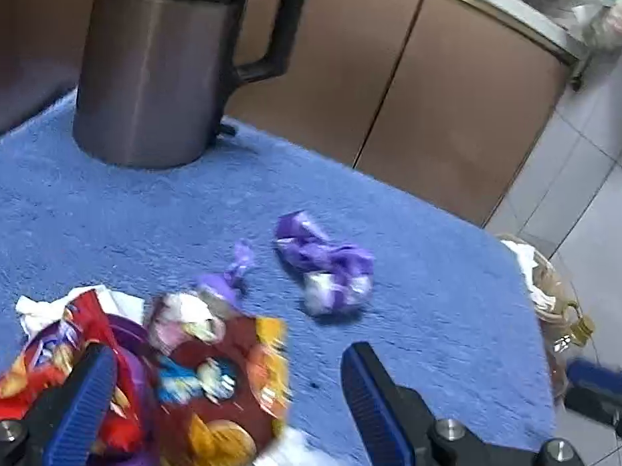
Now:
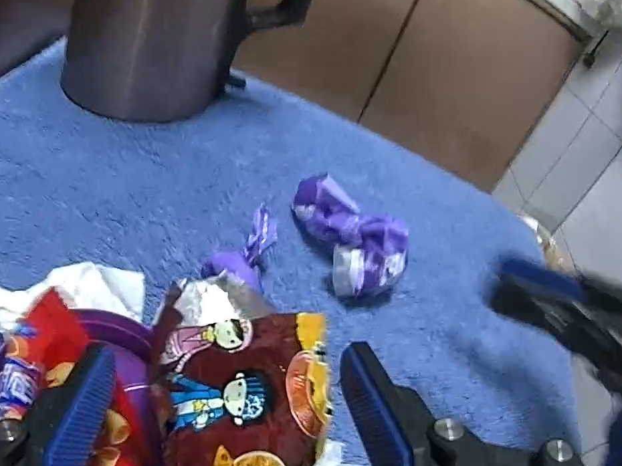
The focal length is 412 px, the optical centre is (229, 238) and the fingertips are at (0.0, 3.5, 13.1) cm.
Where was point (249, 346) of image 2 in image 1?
[222, 341]
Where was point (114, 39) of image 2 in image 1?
[117, 96]
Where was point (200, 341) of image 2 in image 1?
[182, 334]
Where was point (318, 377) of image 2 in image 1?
[278, 368]
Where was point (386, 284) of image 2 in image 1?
[354, 303]
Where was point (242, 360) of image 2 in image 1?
[216, 351]
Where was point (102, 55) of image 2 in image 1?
[107, 110]
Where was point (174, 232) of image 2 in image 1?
[169, 262]
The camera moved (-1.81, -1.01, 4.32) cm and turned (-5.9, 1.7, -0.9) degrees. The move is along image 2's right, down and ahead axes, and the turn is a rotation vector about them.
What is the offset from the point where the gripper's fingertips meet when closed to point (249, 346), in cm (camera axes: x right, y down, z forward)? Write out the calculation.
Same point in image 1: (222, 341)
Lens distortion: small
Corrected for the turn = (222, 341) rotated by (5.9, -1.7, 0.9) degrees = (209, 297)
Shift in y = 297 - 346 = -49 px
Pixels from centre = 297 - 238 = 59 px
Depth = (focal length * move down - pixels from centre * move ahead) / shift = (412 * (-1.01) - 59 * 4.32) / (-49) = (-416.12 - 254.88) / (-49) = -671 / (-49) = 13.7 cm
Right of the camera = (x - centre x) * depth / focal length = (249 - 229) * 13.7 / 412 = 0.7 cm
Down from the camera = (y - centre y) * depth / focal length = (346 - 238) * 13.7 / 412 = 3.6 cm
From the fingertips = (right, down, depth) - fingertips = (0.7, 3.6, 13.7) - (0.0, 3.5, 13.1) = (0.7, 0.1, 0.6) cm
Would closing now pinch that exact spot? maybe
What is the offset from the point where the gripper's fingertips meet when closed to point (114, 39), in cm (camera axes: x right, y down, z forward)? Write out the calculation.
Same point in image 1: (117, 96)
Lens distortion: too large to triangulate
Estimated depth: about 28.0 cm
Right of the camera: about -8.8 cm
Down from the camera: about -15.3 cm
From the fingertips = (right, down, depth) - fingertips = (-8.8, -15.3, 28.0) - (0.0, 3.5, 13.1) = (-8.8, -18.8, 14.9) cm
Would closing now pinch that exact spot? no
